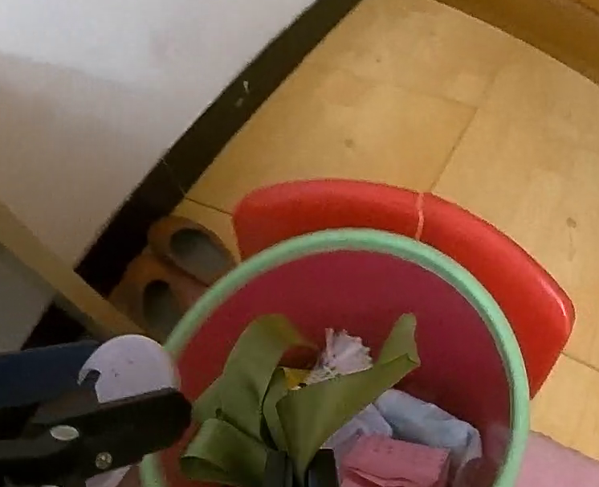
[request] Camera distance of point x=210, y=212? [meters]
[reply] about 1.06 m
[request] Which one is deeper in the image, point x=482, y=248 or point x=181, y=157?
[reply] point x=181, y=157
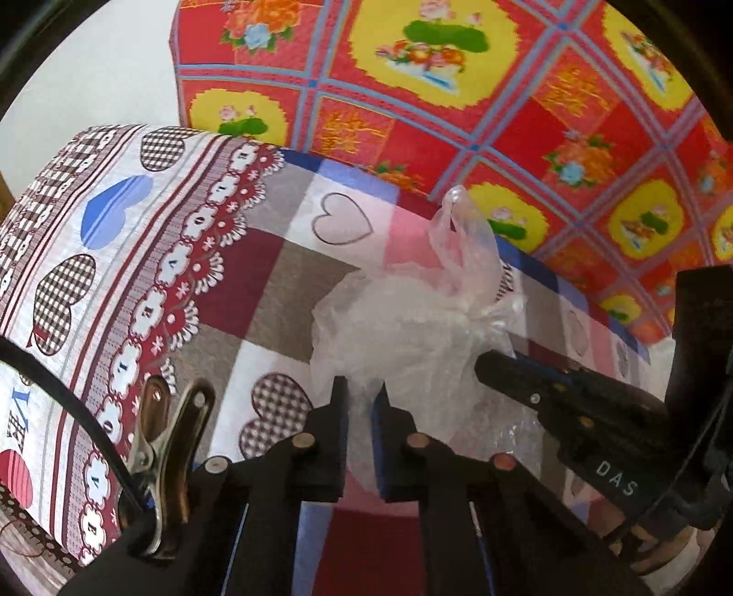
[request] Camera distance of point x=278, y=488? [meters]
[reply] about 0.06 m
[request] Which one is deeper in the image, point x=560, y=183 or point x=583, y=340?
[reply] point x=583, y=340
